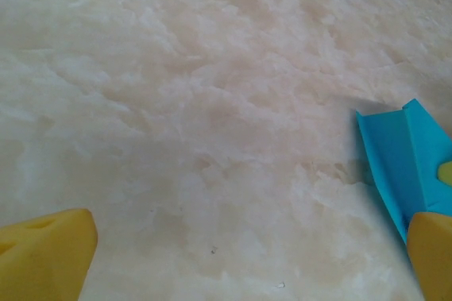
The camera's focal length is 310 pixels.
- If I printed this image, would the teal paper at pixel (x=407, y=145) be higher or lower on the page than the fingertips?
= higher
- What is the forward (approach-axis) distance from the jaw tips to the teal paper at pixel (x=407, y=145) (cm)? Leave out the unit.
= 16.5
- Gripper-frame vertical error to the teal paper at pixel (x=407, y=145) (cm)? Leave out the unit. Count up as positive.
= -7.4
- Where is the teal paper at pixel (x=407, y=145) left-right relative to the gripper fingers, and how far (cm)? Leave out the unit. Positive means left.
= -13.7
